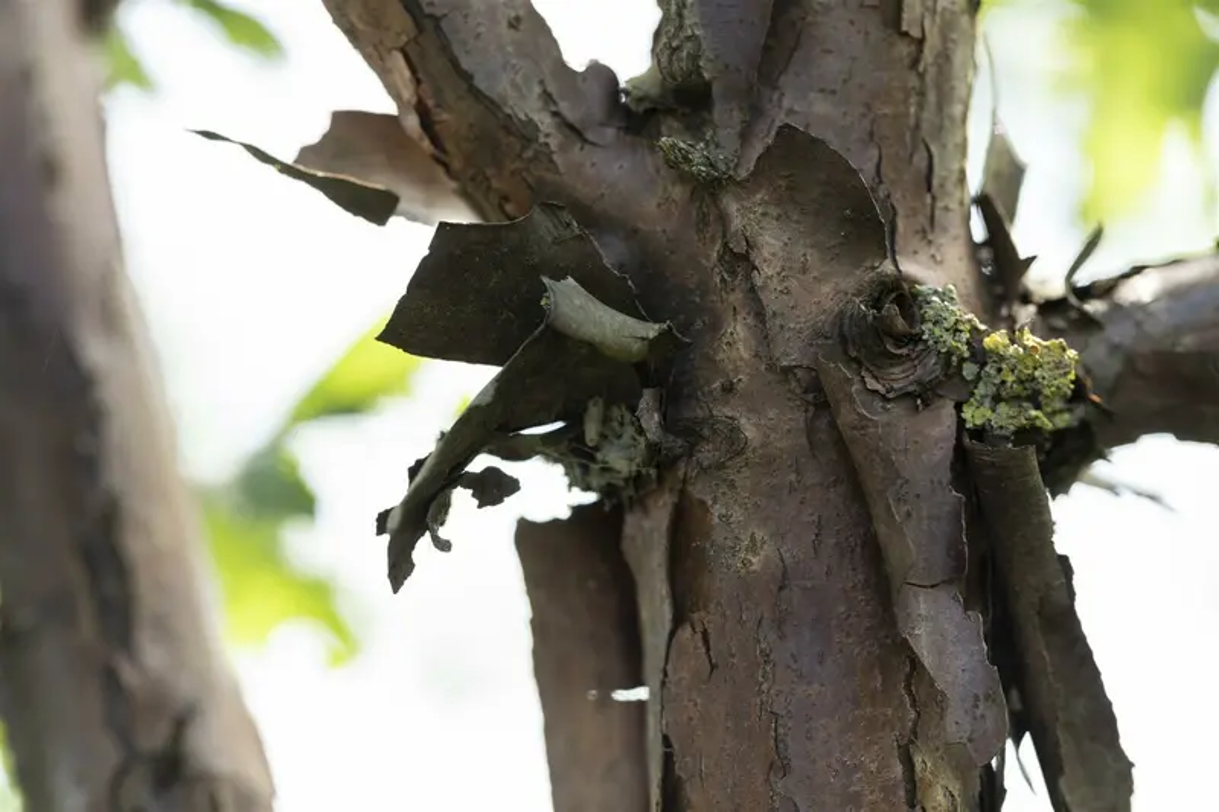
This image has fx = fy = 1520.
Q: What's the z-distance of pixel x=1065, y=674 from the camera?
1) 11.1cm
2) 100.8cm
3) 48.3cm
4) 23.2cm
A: 3
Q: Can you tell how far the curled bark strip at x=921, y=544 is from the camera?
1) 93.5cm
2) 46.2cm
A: 2
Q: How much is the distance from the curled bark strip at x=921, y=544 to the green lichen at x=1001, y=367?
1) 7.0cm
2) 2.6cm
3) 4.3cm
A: 1
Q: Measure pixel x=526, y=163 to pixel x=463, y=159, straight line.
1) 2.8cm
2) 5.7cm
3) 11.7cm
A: 1
